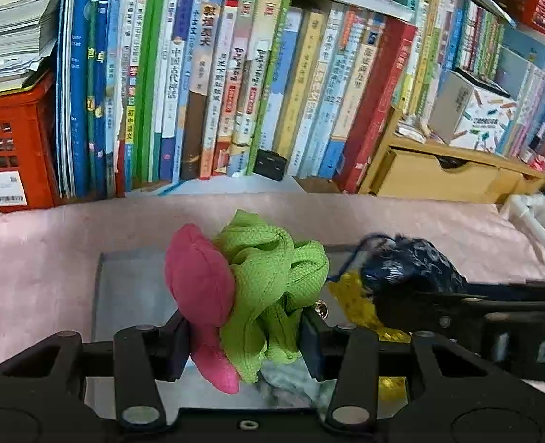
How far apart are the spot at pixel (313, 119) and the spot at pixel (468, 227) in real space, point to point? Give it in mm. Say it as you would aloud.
two hundred eighty millimetres
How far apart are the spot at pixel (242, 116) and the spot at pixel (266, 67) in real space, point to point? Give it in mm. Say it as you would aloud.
sixty millimetres
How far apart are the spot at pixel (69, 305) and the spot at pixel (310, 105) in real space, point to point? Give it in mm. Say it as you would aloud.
three hundred twenty-six millimetres
